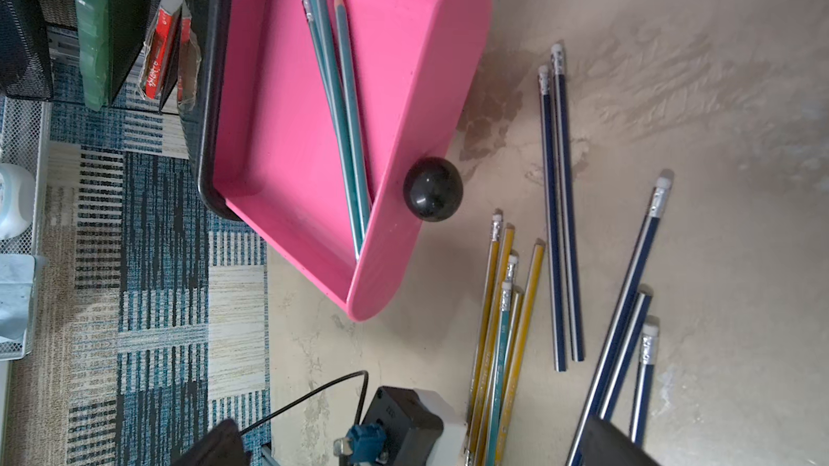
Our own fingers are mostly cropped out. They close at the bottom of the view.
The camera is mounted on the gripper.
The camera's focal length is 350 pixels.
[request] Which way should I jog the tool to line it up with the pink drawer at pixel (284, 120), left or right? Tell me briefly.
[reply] left
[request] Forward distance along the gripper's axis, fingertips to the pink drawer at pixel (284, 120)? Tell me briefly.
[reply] The pink drawer at pixel (284, 120): 0.218m.
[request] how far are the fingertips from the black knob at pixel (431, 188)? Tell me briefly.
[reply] Estimated at 0.108m.
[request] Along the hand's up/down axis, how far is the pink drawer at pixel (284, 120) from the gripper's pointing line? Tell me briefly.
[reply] Target offset 0.044m up.
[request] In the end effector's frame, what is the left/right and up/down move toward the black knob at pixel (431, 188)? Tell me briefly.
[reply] Go 0.008m right and 0.032m up.
